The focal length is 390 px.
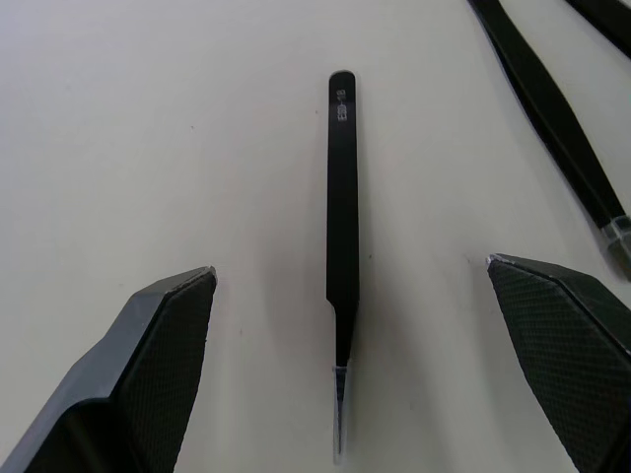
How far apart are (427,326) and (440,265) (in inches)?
0.69

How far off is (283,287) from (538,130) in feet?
0.302

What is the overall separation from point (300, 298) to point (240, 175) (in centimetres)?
4.5

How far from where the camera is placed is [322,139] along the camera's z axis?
0.129 m

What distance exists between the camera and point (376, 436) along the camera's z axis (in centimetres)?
9.9

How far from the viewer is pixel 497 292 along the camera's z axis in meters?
0.104

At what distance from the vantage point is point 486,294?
0.107 metres

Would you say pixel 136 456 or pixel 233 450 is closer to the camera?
pixel 136 456

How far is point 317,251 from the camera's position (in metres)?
0.117

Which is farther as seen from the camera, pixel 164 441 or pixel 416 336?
pixel 416 336

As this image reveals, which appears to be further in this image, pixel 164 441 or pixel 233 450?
pixel 233 450

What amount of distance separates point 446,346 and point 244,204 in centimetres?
7.3

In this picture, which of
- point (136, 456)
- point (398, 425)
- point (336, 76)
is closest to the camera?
point (136, 456)

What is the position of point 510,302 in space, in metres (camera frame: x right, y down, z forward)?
(0.045, 0.016, 0.090)

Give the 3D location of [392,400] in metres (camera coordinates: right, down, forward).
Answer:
(0.020, 0.044, 0.101)

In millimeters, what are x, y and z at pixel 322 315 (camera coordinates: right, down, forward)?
(2, 23, 110)

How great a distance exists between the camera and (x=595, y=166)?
0.363 ft

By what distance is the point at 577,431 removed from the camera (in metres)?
0.068

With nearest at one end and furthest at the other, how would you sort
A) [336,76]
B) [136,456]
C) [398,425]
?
[136,456] < [398,425] < [336,76]

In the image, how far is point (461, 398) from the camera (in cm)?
9.9

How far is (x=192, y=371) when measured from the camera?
0.081 meters

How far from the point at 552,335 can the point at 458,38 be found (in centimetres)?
10.5

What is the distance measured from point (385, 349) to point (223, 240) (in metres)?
0.058
